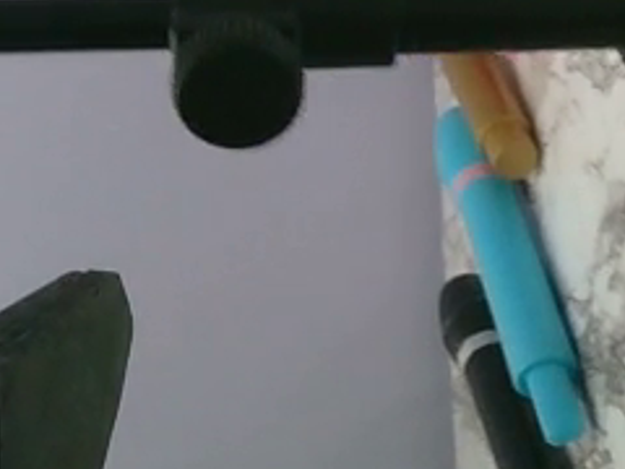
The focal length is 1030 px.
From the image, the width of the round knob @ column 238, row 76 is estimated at 20 millimeters.
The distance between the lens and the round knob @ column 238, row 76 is 164 millimeters.
